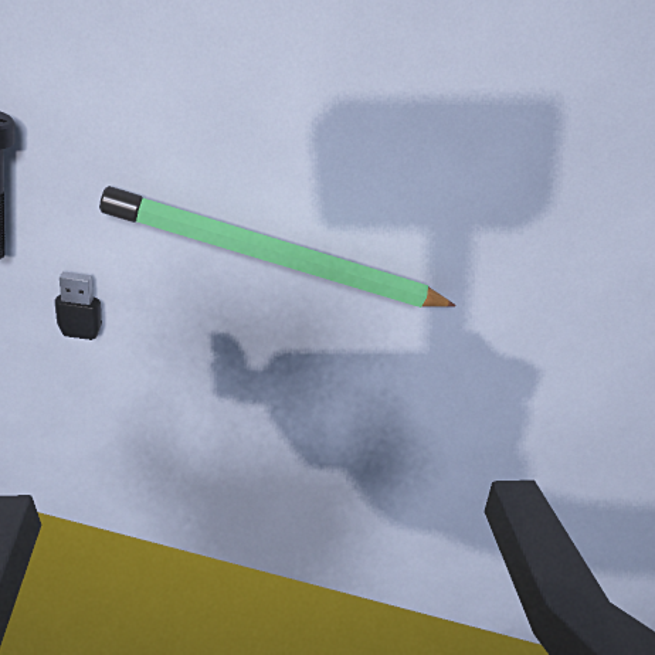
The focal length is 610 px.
Input: Checking: how far is the USB stick from my camera right now? Report lengths in centimeters. Roughly is fine. Return JSON.
Output: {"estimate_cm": 25}
Input: How far apart sideways are the gripper tips and the USB stick, and in what direction? Report lengths in centimeters. Roughly is fine. Return JSON. Count left as positive.
Output: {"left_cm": 7}
Input: quick check: pixel (148, 17) left or right of the tool tip
Return JSON.
Output: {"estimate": "left"}
Input: Is pixel (387, 152) within 2.4 cm of the gripper's line of approach? Return JSON.
Output: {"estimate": false}
